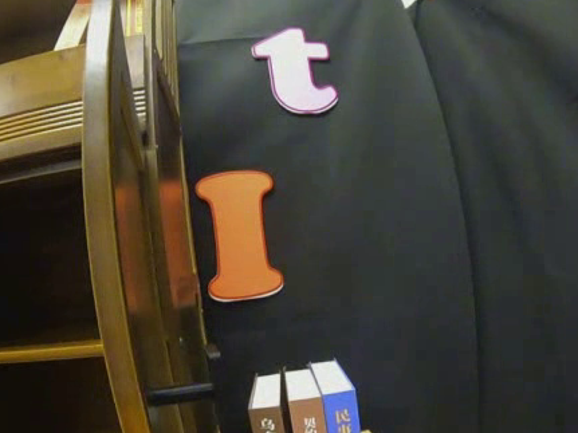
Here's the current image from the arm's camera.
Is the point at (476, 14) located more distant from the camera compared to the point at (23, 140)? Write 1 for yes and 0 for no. 1
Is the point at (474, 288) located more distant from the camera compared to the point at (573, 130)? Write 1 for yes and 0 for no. 1
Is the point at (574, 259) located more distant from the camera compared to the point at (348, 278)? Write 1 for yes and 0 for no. 0
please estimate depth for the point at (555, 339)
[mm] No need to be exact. 733 mm
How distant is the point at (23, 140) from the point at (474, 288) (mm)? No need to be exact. 995 mm
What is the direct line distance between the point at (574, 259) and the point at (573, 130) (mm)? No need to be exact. 281 mm
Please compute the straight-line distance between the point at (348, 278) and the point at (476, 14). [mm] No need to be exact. 812 mm
